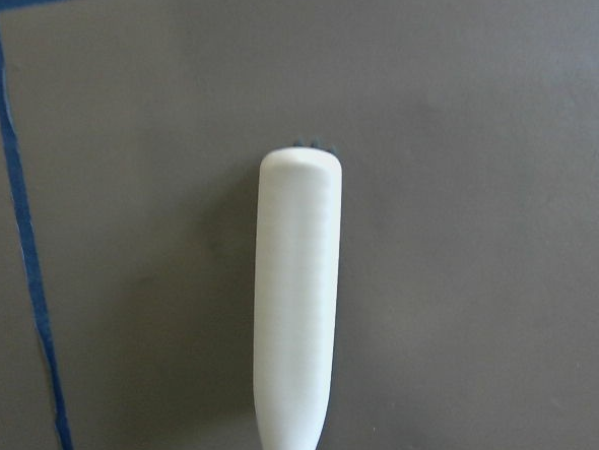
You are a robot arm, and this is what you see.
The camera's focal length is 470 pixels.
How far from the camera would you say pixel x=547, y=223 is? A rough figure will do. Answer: 272 mm
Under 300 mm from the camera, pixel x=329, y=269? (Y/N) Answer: Y
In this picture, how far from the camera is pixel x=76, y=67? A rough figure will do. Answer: 277 mm
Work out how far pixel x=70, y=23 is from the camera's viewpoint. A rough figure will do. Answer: 274 mm
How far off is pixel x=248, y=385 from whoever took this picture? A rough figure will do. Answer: 297 mm
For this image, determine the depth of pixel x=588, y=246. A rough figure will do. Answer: 272 mm
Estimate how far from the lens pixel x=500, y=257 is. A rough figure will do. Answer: 276 mm
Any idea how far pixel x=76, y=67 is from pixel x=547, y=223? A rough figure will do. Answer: 291 mm
